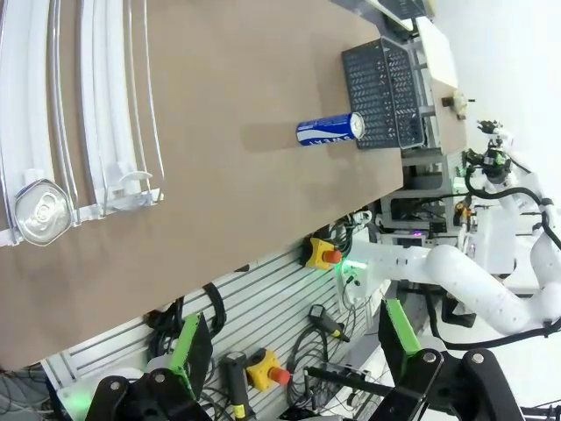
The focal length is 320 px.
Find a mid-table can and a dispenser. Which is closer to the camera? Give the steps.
Mid-table can: pixel (330, 131), depth ≈ 58.7 cm
Dispenser: pixel (105, 105), depth ≈ 34.7 cm
Depths: 34.7 < 58.7
Closer to the camera: dispenser
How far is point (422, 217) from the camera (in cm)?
278.5
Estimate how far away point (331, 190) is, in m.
0.742
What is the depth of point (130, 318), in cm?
39.3
